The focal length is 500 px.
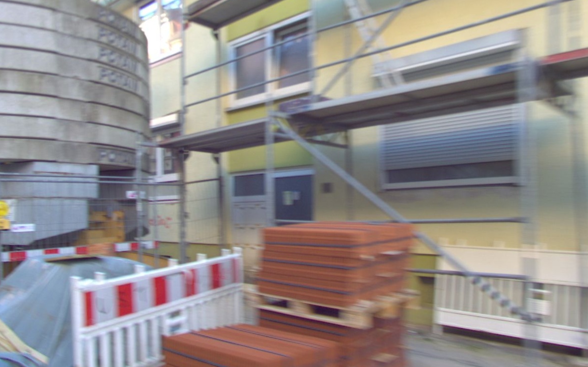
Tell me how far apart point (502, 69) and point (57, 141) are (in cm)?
532

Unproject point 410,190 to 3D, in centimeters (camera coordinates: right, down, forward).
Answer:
(144, 9, 635)

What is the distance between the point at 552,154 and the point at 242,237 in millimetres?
4926

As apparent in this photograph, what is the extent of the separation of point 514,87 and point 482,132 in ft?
3.83

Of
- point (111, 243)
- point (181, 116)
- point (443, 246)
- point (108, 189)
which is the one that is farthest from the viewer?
point (181, 116)

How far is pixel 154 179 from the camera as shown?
722 centimetres

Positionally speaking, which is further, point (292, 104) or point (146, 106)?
point (146, 106)

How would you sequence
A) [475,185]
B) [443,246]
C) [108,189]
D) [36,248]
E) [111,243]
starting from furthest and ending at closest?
1. [108,189]
2. [111,243]
3. [36,248]
4. [475,185]
5. [443,246]

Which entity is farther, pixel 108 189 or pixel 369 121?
pixel 108 189

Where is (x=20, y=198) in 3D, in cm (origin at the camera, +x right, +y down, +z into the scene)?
(-357, 18, 632)

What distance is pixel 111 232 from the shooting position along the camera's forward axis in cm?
775

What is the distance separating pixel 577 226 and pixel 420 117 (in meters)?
1.93

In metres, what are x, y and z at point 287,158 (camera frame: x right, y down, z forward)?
(-0.12, -0.37, 7.87)

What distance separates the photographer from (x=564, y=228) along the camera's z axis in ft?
17.1

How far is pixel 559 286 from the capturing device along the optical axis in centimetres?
515

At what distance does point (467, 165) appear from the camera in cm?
590

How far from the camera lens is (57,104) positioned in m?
6.48

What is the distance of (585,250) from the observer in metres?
5.05

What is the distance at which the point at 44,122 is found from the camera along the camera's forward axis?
6380mm

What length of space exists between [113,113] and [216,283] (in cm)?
302

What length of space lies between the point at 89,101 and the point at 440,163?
185 inches

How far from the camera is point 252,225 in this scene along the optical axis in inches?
330
